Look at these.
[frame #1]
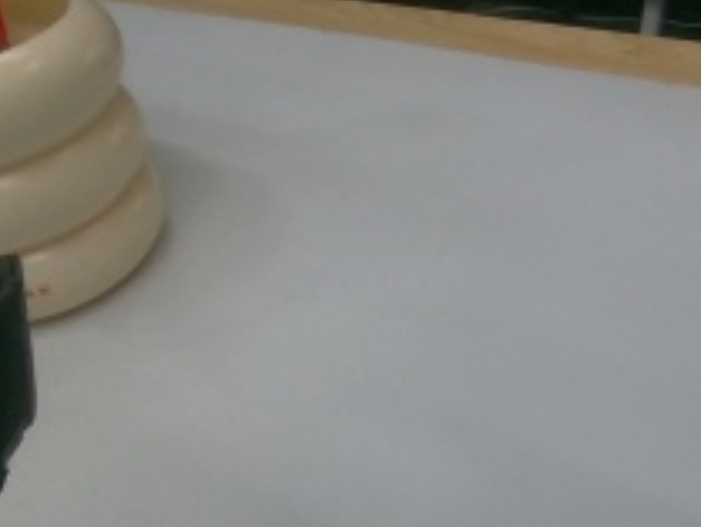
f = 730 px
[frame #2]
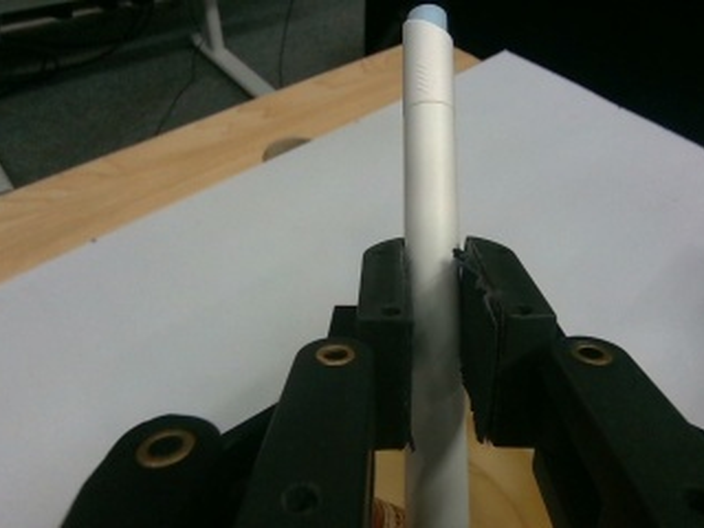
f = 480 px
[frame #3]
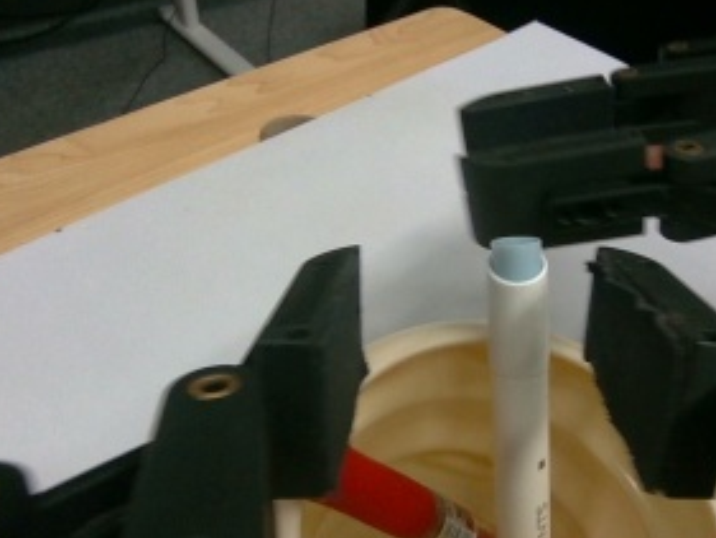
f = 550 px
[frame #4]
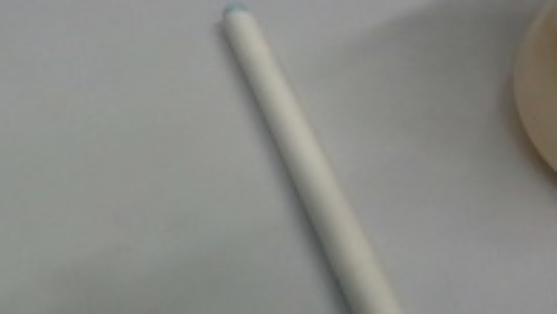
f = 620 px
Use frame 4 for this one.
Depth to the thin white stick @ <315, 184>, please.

Roughly 0.196 m.

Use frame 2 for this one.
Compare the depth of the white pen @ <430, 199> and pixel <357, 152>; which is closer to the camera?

The white pen @ <430, 199>.

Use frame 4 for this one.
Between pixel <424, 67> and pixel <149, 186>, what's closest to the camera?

Pixel <149, 186>.

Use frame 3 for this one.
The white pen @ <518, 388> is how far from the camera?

Roughly 0.110 m.

